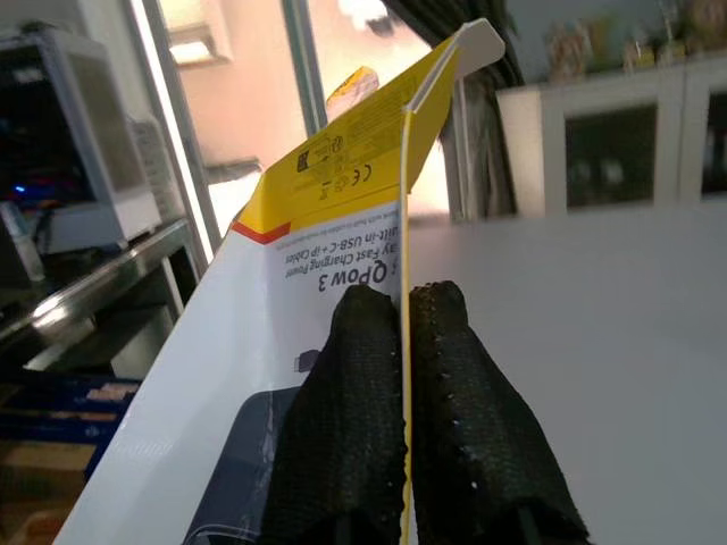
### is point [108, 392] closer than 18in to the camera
No.

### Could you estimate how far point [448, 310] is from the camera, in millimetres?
81mm or so.

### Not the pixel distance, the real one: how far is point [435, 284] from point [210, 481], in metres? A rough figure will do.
Best guess: 0.08m.

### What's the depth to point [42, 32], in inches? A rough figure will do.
Its depth is about 35in.

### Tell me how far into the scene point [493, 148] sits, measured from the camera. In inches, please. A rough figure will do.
I'd estimate 51in.

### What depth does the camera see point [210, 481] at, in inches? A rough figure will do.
Roughly 5in from the viewpoint.

